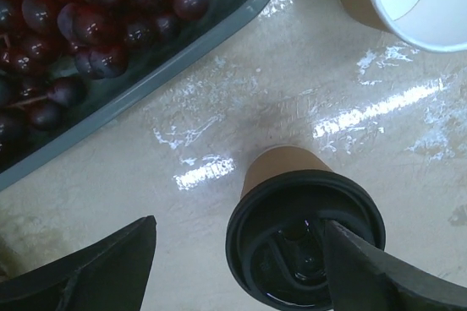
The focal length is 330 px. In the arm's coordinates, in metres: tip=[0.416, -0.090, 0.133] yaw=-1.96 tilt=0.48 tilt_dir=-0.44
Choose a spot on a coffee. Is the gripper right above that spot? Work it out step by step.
Coffee: pixel (305, 237)
Spot straight below the gripper: (238, 190)
Gap right in the image: about 0.035 m
Gap up in the image: about -0.017 m
Image right, in the arm's axes = (cos(yaw), sin(yaw)) = (cos(-1.96), sin(-1.96)) = (-0.379, -0.925)
Image up, in the arm's axes = (-sin(yaw), cos(yaw)) = (0.925, -0.379)
Move = gap right * image right + gap up * image up = 0.035 * (-0.379, -0.925) + (-0.017) * (0.925, -0.379) = (-0.029, -0.026) m
Goal = tip + move = (0.416, -0.090) + (-0.029, -0.026) = (0.387, -0.116) m
Distance to move = sqrt((-0.029)^2 + (-0.026)^2) = 0.039 m
Lined up (within 0.02 m)? 0.039 >= 0.02, so no
